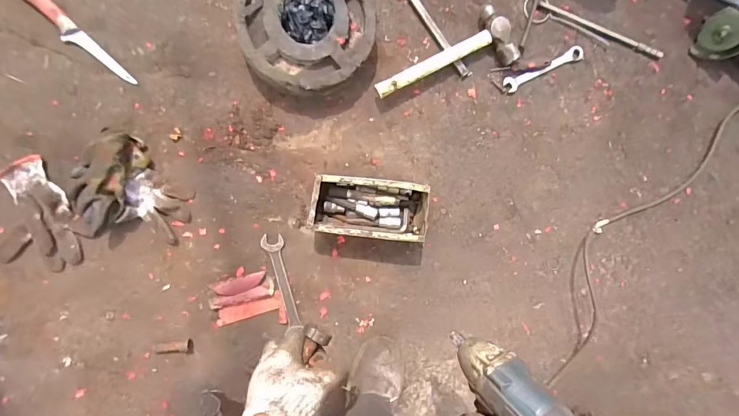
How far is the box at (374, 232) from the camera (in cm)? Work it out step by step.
Edges: (309, 201), (429, 214)
Physical size across the view ≈ 22.2 cm
Apparent size = sqrt((429 - 309)^2 + (214 - 201)^2) = 121 px
Focal length ≈ 380 px
Distance from the camera = focal length * physical size / apparent size = 380 * 22.2 / 121 = 69.7 cm
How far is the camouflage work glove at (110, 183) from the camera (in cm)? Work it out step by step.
Edges: (135, 135), (72, 230)
Physical size across the view ≈ 19.4 cm
Apparent size = sqrt((135 - 72)^2 + (230 - 135)^2) = 114 px
Distance from the camera = focal length * physical size / apparent size = 380 * 19.4 / 114 = 64.7 cm
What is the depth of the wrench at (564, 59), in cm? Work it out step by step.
Edges: (502, 88), (583, 51)
Physical size across the view ≈ 18.1 cm
Apparent size = sqrt((583 - 502)^2 + (88 - 51)^2) = 89 px
Distance from the camera = focal length * physical size / apparent size = 380 * 18.1 / 89 = 77.3 cm
